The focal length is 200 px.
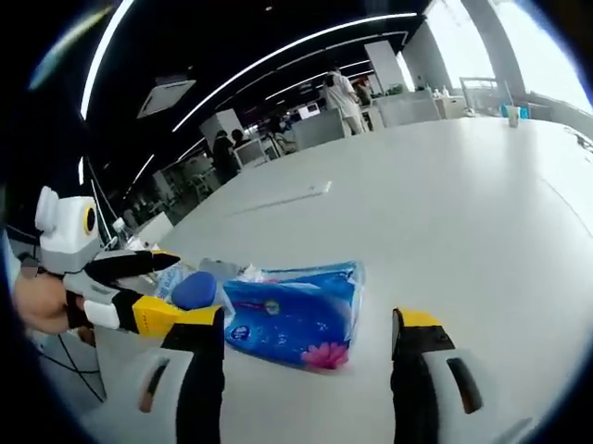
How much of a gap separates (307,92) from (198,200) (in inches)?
140.87

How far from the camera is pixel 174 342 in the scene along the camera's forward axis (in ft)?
0.20

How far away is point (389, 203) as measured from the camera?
264 millimetres

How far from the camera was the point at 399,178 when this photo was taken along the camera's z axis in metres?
0.31

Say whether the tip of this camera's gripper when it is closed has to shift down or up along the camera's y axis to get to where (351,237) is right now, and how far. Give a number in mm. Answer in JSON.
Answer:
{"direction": "up", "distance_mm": 40}

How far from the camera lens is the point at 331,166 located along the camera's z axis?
20.31 inches

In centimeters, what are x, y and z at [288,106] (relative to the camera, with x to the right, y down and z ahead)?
(-27.4, -202.5, 290.0)

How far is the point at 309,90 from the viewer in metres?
2.65

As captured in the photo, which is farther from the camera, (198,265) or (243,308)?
(198,265)

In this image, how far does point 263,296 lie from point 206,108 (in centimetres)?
592.5

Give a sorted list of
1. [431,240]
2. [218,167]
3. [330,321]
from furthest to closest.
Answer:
[218,167] > [431,240] > [330,321]

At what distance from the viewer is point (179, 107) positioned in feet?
10.54

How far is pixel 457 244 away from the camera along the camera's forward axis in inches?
5.99

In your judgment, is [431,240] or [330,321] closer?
[330,321]

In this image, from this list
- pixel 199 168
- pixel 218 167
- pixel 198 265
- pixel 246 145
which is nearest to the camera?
pixel 198 265

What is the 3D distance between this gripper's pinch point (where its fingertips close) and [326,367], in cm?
4.8

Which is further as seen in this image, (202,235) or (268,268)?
(202,235)

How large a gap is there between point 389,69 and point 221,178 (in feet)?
16.02

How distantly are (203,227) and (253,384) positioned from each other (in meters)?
0.50

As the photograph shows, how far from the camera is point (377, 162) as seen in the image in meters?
0.42

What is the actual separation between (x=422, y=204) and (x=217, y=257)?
1.136 ft

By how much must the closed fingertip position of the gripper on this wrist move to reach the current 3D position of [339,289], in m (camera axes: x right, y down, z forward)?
(0.015, -0.006, 0.015)

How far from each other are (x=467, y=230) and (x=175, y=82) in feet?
11.52

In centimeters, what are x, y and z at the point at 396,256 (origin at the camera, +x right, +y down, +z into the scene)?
(9.2, 3.2, 18.0)

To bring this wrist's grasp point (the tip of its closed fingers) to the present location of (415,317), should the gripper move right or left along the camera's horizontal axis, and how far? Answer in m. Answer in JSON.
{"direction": "right", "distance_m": 0.043}

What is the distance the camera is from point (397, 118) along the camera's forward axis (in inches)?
42.61

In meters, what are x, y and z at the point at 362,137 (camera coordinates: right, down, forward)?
(0.243, -0.366, 0.733)
